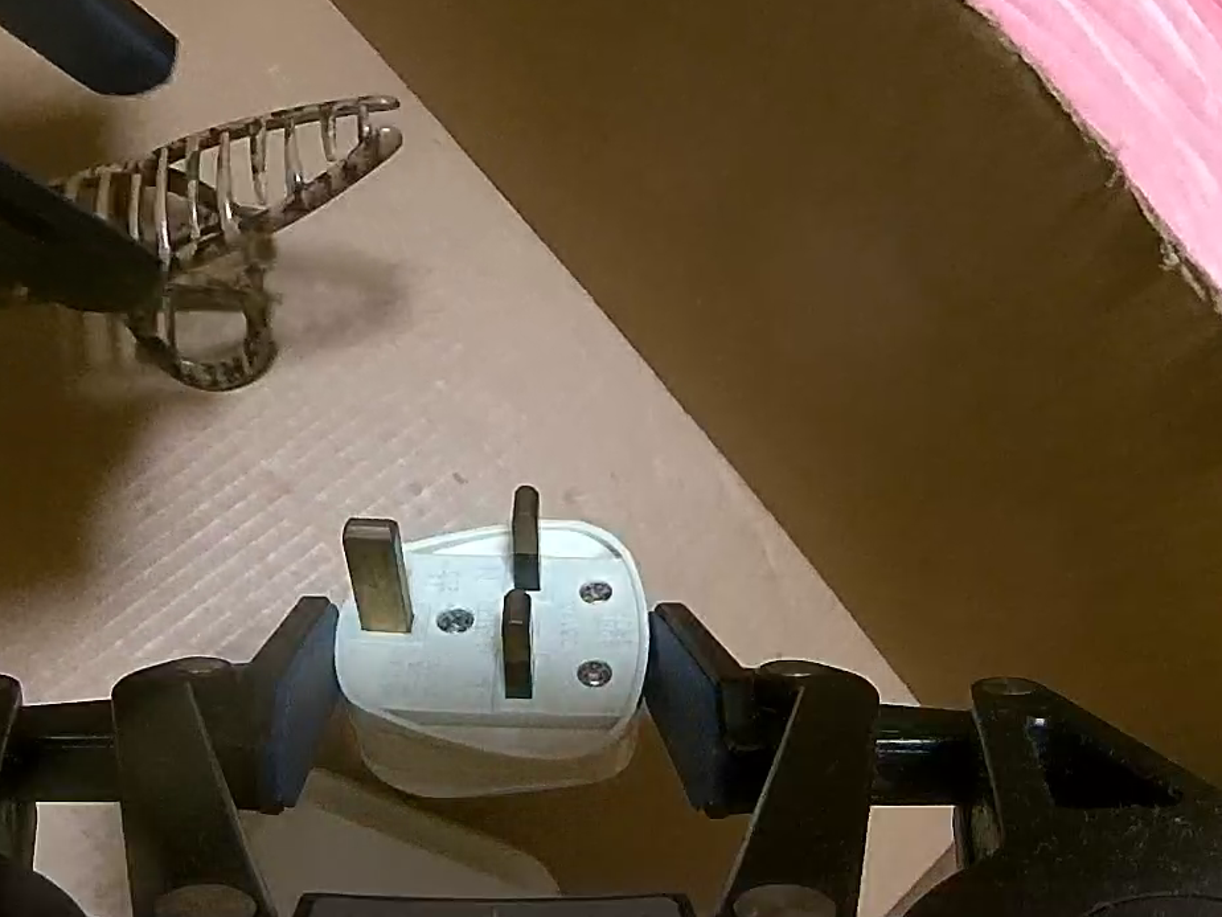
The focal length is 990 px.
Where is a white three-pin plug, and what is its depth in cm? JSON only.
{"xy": [496, 649], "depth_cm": 12.6}
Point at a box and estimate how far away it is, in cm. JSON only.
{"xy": [761, 29], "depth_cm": 11.6}
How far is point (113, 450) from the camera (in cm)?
19.3
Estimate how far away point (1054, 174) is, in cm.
9.1
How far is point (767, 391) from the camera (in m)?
0.17
